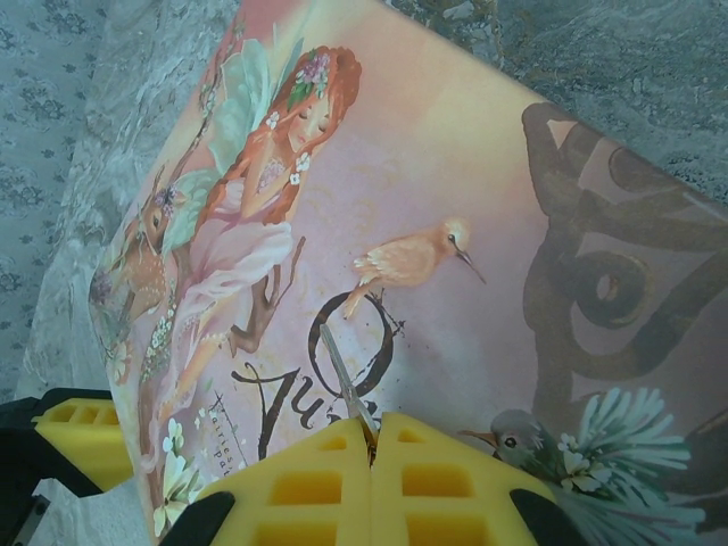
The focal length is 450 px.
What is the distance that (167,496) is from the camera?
5.82 inches

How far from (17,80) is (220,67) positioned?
1.804 ft

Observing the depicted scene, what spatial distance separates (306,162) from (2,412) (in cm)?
21.0

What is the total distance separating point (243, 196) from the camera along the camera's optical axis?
0.478 feet

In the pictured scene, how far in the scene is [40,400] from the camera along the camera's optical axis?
22.3 centimetres

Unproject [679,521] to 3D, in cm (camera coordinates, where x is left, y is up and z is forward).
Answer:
(-5.0, -4.0, 7.0)

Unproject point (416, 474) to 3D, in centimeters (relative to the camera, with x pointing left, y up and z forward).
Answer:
(-0.8, -3.3, 7.2)

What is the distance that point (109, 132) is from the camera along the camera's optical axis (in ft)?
1.554

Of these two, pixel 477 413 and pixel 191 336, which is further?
pixel 191 336

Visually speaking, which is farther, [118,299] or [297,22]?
[118,299]

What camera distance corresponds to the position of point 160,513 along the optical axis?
0.487ft

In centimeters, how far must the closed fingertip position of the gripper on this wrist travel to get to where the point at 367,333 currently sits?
2.6

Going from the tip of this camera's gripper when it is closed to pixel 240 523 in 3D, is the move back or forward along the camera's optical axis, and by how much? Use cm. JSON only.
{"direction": "back", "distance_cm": 3.6}

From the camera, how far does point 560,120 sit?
0.288 feet

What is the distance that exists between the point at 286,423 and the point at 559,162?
93mm

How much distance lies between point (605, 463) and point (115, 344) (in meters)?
0.187

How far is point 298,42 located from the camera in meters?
0.141

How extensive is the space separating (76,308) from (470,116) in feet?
1.596

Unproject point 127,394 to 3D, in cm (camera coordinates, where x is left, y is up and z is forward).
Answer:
(9.5, -4.8, 17.6)

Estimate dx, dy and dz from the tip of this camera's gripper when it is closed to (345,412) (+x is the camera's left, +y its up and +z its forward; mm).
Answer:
(6, 1, 16)

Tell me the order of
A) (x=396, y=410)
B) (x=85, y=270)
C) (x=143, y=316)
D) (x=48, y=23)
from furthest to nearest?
(x=48, y=23) > (x=85, y=270) > (x=143, y=316) > (x=396, y=410)

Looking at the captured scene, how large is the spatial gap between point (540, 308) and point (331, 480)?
0.050 meters

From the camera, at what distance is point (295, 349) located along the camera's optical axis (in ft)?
0.400

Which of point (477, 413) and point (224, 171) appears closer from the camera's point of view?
point (477, 413)

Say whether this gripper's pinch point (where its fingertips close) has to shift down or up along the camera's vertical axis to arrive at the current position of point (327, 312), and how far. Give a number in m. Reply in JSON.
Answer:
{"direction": "up", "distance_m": 0.025}

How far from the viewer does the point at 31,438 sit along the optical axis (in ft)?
0.697

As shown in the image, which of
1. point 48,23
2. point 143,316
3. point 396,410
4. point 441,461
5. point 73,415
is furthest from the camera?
point 48,23
